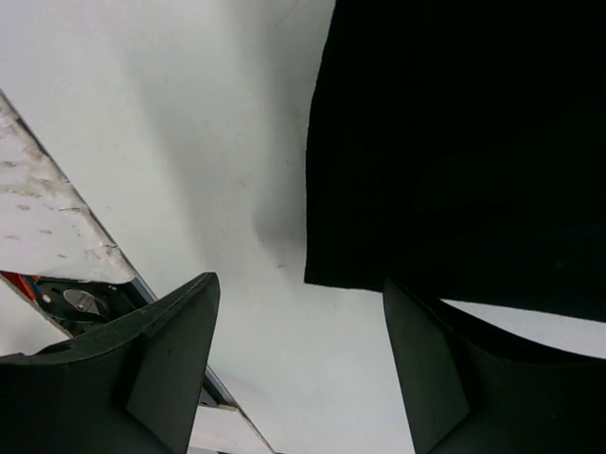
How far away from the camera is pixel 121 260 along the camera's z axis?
0.697 ft

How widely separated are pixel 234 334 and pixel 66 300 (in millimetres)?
116

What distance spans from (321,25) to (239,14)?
0.95 inches

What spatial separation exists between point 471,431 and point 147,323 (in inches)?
2.93

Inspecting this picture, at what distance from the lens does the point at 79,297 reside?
0.24m

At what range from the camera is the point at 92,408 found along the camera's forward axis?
2.40 inches

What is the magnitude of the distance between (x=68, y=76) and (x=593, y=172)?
0.592 feet

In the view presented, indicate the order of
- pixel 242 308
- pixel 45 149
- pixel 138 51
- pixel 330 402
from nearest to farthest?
pixel 138 51
pixel 45 149
pixel 242 308
pixel 330 402

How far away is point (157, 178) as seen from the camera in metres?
0.16

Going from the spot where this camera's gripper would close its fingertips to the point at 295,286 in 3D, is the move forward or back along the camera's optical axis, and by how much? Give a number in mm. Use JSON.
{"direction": "forward", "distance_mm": 50}

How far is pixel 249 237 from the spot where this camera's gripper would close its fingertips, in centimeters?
4.1

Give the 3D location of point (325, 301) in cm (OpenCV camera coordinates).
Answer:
(1.4, 4.2, 20.4)

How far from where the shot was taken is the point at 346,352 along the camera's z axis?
9.56 inches

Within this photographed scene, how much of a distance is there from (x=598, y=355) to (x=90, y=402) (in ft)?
0.77

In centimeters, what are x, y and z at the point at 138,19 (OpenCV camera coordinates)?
(-5.0, -6.4, 11.4)

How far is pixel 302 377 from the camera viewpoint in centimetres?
28.5

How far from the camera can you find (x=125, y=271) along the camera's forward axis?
21.8cm

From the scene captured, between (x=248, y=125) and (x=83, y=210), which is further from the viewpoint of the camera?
(x=83, y=210)

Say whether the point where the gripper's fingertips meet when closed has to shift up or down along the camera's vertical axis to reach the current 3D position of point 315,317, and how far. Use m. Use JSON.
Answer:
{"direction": "down", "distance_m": 0.033}

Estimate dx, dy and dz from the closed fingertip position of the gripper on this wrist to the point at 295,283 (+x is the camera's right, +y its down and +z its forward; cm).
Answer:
(-0.2, 1.0, 4.9)

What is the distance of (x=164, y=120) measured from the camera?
0.14 metres

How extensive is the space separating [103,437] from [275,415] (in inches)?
13.08

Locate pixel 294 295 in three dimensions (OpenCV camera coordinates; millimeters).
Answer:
(-3, 39, 206)

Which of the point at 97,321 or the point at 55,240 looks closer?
the point at 55,240

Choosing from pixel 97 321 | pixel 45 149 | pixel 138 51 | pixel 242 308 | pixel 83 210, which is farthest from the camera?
pixel 97 321

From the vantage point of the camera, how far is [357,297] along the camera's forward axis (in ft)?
0.65

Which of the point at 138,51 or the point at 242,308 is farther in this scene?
the point at 242,308
